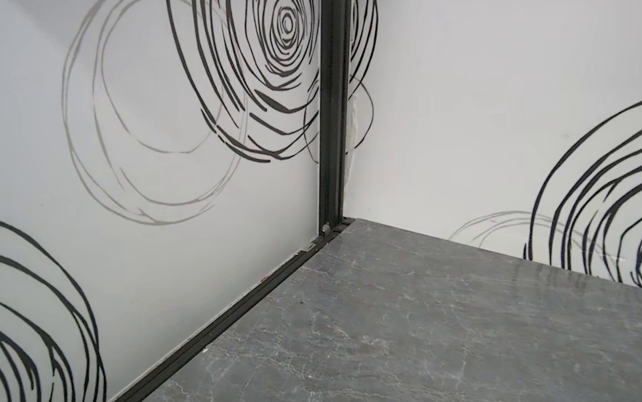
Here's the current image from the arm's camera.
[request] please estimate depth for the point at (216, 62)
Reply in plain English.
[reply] Looks like 15.5 in.
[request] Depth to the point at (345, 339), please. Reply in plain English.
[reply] That's 13.6 in.
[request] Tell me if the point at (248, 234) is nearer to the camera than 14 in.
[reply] No
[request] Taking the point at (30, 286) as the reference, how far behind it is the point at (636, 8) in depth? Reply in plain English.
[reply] 7.1 in farther.
